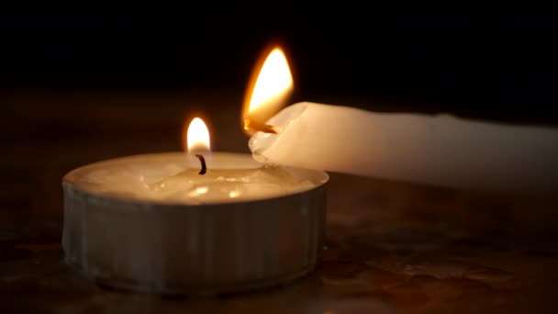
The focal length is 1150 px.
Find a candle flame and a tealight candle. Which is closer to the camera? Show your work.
Candle flame: pixel (267, 90), depth ≈ 17.9 cm
Tealight candle: pixel (195, 218), depth ≈ 15.6 cm
Compare the depths: 15.6 < 17.9
Closer to the camera: tealight candle
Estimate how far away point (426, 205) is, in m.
0.213
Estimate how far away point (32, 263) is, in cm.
17.5
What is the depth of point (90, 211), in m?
0.161
